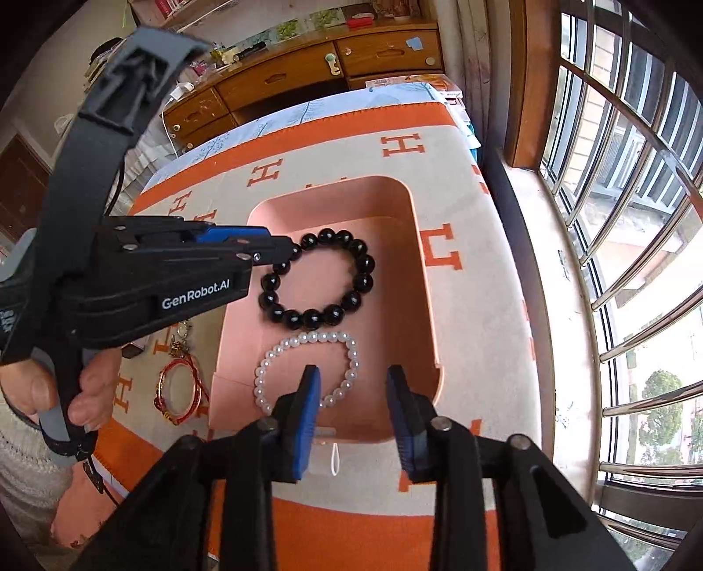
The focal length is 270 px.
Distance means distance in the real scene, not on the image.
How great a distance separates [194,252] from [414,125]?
302mm

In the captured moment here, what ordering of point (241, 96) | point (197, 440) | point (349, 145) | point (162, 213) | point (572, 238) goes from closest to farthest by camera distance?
point (197, 440) < point (349, 145) < point (162, 213) < point (572, 238) < point (241, 96)

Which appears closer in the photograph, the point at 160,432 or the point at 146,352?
the point at 160,432

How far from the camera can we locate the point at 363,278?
18.6cm

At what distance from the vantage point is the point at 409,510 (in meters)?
0.126

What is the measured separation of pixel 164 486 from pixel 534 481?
0.103m

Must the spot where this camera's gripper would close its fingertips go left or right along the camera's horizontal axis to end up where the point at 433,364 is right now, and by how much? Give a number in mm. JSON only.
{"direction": "right", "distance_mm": 38}

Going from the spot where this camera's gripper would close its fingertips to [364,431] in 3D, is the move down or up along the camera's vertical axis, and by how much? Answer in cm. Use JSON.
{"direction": "down", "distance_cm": 4.2}

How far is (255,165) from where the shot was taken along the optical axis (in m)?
0.321

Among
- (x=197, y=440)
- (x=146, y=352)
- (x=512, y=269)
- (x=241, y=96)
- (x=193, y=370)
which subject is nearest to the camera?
(x=197, y=440)

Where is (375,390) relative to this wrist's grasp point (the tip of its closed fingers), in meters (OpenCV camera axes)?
(0.014, 0.018, 0.032)

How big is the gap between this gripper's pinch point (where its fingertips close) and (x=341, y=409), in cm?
4.5

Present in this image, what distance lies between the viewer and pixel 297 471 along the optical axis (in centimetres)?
6.3

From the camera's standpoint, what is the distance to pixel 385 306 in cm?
18.3

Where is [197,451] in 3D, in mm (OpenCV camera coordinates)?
(-45, 44, 61)

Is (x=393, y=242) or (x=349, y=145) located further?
(x=349, y=145)

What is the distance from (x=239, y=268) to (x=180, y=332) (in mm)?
173

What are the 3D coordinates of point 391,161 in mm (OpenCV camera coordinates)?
(41, -148, 251)

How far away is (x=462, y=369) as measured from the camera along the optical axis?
0.512ft

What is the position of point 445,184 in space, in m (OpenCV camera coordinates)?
(0.086, -0.109, 0.221)

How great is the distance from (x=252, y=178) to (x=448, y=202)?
0.799 ft

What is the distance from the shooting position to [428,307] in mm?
131

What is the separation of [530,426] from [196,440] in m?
0.175

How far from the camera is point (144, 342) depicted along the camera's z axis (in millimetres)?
239

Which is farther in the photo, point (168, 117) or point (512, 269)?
point (168, 117)

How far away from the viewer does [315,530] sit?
0.132 metres

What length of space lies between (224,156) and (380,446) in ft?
1.540
